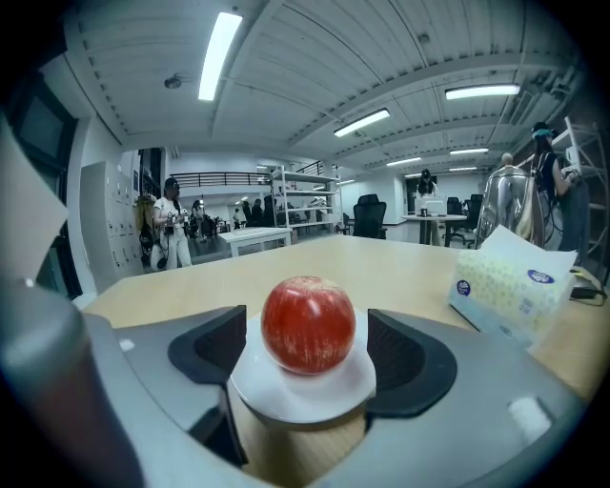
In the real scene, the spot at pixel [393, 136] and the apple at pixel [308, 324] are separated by four hundred sixty-six centimetres, point to point.
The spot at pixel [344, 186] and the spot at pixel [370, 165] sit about one hundred twenty-six centimetres from each other.
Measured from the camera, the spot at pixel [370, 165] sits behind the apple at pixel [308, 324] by four hundred sixty-six centimetres.
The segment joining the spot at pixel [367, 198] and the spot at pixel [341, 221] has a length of two hundred seventeen centimetres.
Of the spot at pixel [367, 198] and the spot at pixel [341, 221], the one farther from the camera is the spot at pixel [341, 221].
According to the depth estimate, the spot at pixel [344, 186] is five hundred twenty-six centimetres from the camera.
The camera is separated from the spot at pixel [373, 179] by four hundred ninety-two centimetres.
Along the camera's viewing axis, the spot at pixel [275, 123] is two hundred fifty-one centimetres out.
